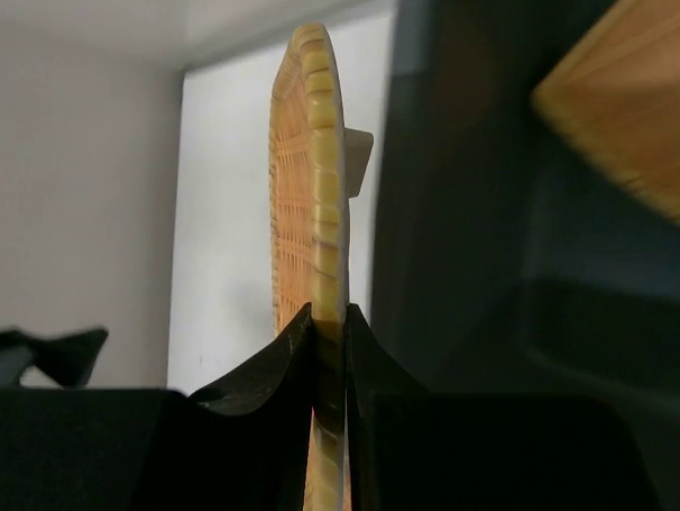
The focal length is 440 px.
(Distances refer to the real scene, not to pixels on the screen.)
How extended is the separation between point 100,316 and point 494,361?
2.380 feet

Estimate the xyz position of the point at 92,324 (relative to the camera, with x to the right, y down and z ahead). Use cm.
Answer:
(-44.0, 12.2, 78.6)

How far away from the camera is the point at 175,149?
2.788ft

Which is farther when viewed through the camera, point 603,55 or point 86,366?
point 86,366

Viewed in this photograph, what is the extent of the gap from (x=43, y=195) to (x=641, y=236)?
80.6cm

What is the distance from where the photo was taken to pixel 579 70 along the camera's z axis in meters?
0.263

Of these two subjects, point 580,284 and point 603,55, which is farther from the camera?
point 580,284

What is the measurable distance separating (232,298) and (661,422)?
1.729 feet

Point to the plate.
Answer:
(311,158)

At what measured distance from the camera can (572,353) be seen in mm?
308

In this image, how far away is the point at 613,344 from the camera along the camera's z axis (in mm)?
290

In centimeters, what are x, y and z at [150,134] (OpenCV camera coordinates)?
(-34.9, -22.4, 81.6)

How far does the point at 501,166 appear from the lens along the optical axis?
299mm

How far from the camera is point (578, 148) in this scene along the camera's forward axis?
304 millimetres

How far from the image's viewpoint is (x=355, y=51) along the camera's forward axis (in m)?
0.472

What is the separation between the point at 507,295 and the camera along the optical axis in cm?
32.6

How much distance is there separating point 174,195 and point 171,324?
24.6 centimetres

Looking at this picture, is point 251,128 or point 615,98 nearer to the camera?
point 615,98
